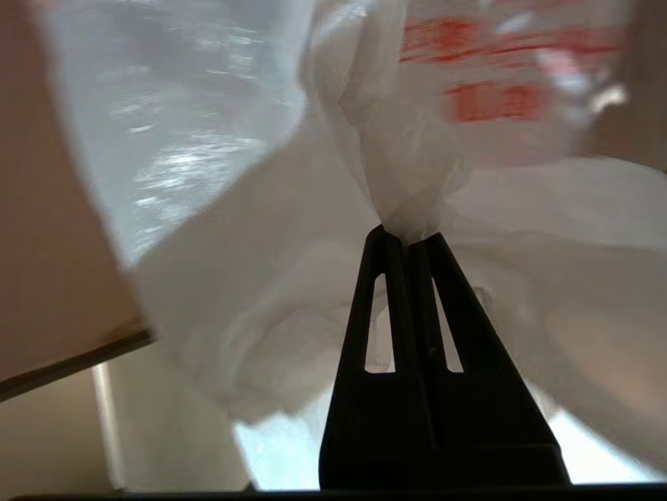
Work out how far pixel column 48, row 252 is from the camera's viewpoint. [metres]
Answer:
Depth: 0.416 metres.
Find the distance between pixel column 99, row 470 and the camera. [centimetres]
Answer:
99.5 centimetres or so.
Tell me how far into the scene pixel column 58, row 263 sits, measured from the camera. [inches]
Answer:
Somewhere near 16.8 inches.
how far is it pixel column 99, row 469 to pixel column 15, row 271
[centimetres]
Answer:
roughly 77.6 centimetres
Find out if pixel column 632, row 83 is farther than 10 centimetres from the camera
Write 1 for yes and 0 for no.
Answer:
1
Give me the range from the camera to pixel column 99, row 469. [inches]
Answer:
About 39.2 inches from the camera.
